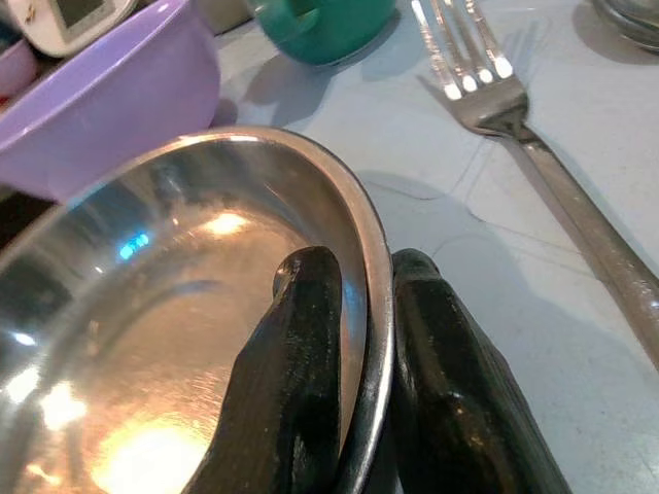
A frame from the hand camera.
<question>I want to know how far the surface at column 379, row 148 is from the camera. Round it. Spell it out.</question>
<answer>Sixteen centimetres.</answer>
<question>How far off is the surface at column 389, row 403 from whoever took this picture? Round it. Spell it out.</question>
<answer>Seven centimetres.</answer>
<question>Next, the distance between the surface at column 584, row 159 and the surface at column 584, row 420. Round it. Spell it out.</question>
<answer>Seven centimetres.</answer>
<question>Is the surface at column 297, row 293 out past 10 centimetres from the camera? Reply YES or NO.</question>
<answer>NO.</answer>
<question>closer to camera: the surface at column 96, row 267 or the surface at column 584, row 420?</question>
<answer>The surface at column 584, row 420.</answer>
